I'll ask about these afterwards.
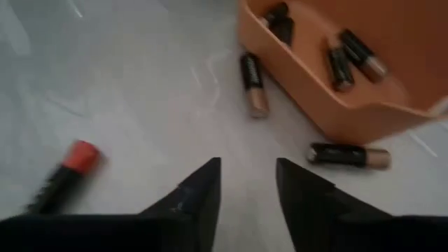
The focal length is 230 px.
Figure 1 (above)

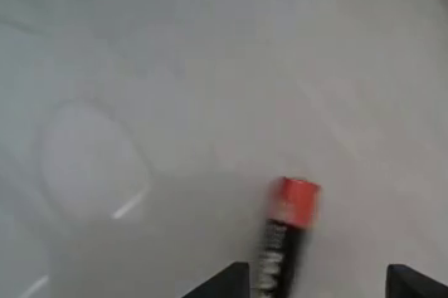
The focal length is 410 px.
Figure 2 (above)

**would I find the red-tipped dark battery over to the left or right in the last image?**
right

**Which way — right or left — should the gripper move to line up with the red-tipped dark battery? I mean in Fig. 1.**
left

